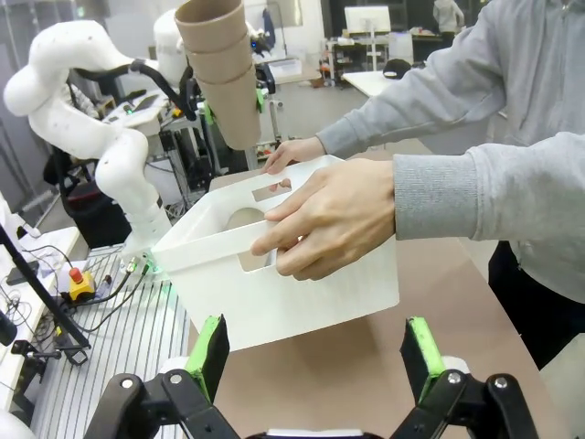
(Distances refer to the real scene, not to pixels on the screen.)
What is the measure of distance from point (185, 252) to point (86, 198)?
7.046ft

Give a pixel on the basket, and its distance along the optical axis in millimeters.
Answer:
(302,303), 388 millimeters

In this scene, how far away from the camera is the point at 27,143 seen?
2.970 m

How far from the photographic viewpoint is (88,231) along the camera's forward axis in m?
2.130

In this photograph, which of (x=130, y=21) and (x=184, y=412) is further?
(x=130, y=21)

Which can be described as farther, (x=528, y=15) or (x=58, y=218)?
(x=58, y=218)

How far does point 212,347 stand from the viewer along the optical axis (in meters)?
0.113

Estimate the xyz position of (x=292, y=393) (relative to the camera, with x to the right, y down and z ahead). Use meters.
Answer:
(-0.001, 0.258, 0.479)

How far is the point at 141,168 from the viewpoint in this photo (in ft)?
2.526

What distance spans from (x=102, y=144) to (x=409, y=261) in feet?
2.538

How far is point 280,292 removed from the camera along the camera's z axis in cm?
37.7

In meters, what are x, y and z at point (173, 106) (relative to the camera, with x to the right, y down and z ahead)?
(-0.926, -0.961, 2.314)

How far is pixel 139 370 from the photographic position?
2.246ft

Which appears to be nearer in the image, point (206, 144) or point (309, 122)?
point (206, 144)

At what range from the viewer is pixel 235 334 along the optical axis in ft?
1.302

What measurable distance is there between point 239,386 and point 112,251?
79.6 cm

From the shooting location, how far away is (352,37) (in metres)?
4.725

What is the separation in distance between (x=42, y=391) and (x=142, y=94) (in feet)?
9.943
